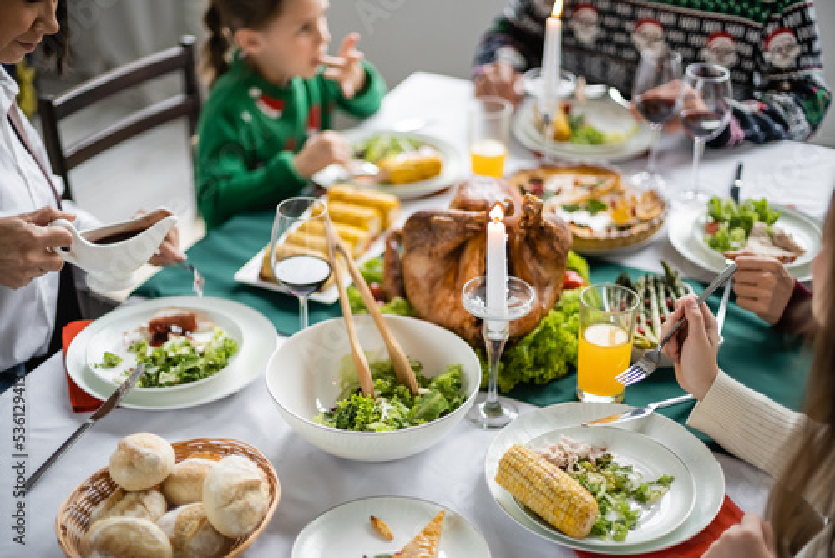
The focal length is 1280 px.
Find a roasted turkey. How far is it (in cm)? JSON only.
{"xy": [463, 256], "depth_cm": 171.8}
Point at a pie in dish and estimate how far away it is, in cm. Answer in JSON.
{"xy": [595, 204], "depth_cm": 200.6}
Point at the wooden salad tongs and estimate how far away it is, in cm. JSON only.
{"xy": [374, 314], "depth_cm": 165.8}
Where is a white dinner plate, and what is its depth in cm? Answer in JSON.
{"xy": [187, 395], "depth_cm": 162.6}
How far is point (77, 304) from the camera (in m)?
2.023
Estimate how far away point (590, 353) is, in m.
1.614
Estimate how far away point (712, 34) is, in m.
2.404
